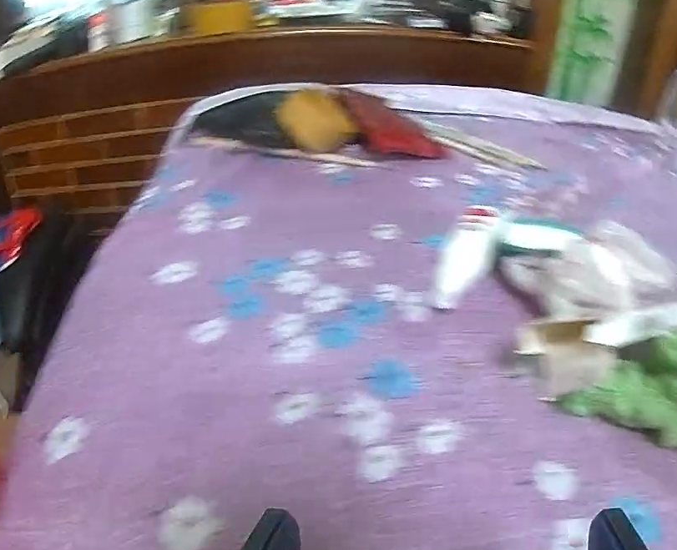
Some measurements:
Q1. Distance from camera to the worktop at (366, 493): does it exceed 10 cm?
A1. yep

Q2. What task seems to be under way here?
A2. Possibly tidying or picking up items

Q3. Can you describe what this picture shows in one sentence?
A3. A blurry view from a gripper shows a flat surface covered in floral cloth, with assorted items on it and a cluttered wooden shelf behind.

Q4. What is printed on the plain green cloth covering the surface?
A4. The cloth isn't plain green; it is purple with white and blue flowers.

